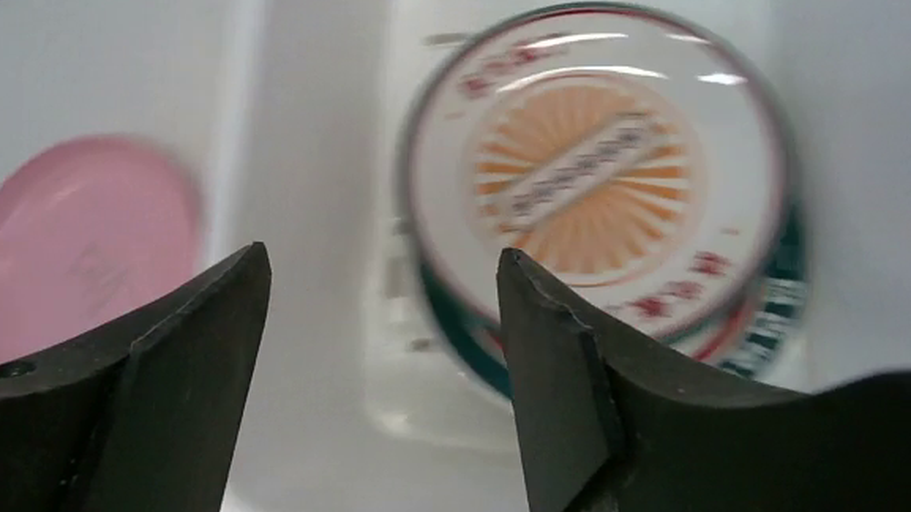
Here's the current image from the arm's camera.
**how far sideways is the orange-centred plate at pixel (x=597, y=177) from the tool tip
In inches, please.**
right: 4.1 in

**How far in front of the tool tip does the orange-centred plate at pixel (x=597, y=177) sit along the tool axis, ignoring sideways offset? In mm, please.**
131 mm

